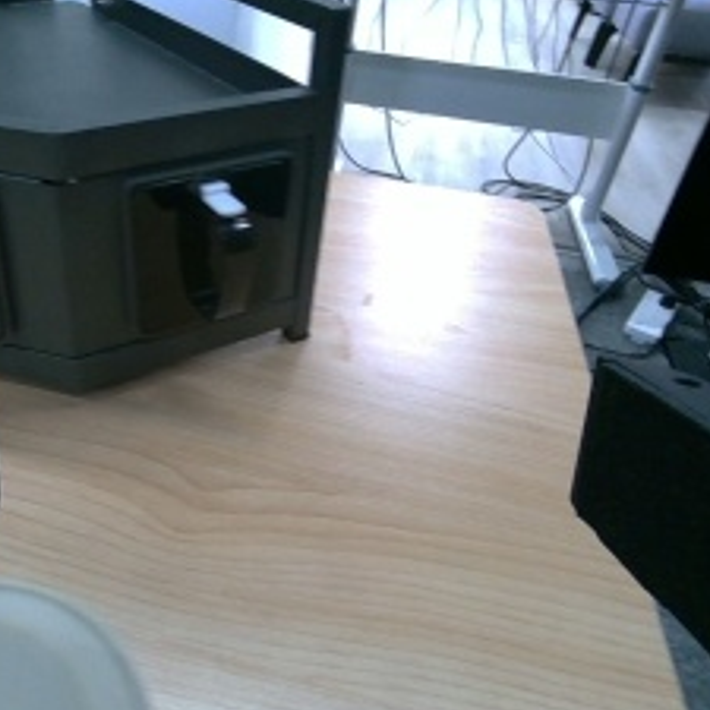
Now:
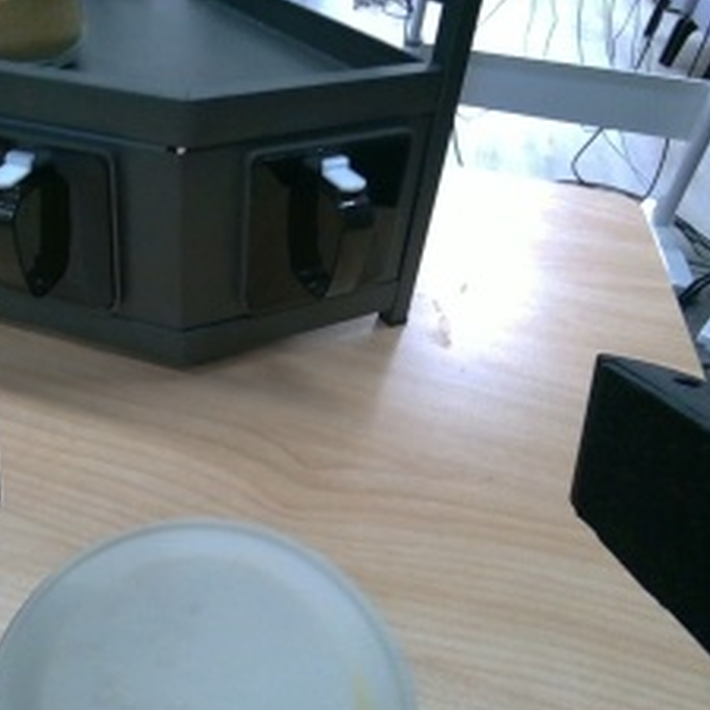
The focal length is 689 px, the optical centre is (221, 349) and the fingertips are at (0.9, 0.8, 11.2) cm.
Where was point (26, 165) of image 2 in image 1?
out of view
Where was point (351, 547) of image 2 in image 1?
[239, 568]
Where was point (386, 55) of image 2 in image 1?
[269, 80]
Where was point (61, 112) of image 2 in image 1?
out of view
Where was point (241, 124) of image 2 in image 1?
[116, 154]
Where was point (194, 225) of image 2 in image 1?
[77, 255]
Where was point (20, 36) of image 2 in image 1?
out of view
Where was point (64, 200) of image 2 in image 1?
out of view
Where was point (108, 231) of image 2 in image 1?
out of view
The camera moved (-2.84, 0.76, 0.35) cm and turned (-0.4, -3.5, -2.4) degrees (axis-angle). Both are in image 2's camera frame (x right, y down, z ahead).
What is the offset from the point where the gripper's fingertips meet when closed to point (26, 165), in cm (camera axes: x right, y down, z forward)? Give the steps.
In image 1: out of view, so can't triangulate
Depth ≈ 27.0 cm
Right of the camera = (x − centre x) × depth / focal length = (26 − 221) × 27.0 / 689 = -7.6 cm
Down from the camera = (y − centre y) × depth / focal length = (165 − 349) × 27.0 / 689 = -7.2 cm
Offset = (right, down, depth) − fingertips = (-7.6, -7.2, 27.0) − (0.9, 0.8, 11.2) = (-8.5, -8.0, 15.8) cm
Between the fingers? no
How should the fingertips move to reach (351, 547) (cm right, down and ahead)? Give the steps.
In image 1: (239, 568)
Lens distortion: small
With the camera's turn undone = (239, 568) rotated by (0.4, 3.5, 2.4) degrees = (272, 565)
Disparity in x = 272 − 351 = -79 px
Pixels from centre = 272 − 221 = 51 px
Depth = (focal length × move right − pixels from centre × move ahead) / disparity = (689 × (-2.84) − 51 × 0.35) / (-79) = (-1956.76 − 17.85) / (-79) = -1974.61 / (-79) = 25.0 cm
Right of the camera = (x − centre x) × depth / focal length = (351 − 221) × 25.0 / 689 = 4.7 cm
Down from the camera = (y − centre y) × depth / focal length = (547 − 349) × 25.0 / 689 = 7.2 cm
Offset = (right, down, depth) − fingertips = (4.7, 7.2, 25.0) − (0.9, 0.8, 11.2) = (3.8, 6.4, 13.8) cm
Between the fingers? no
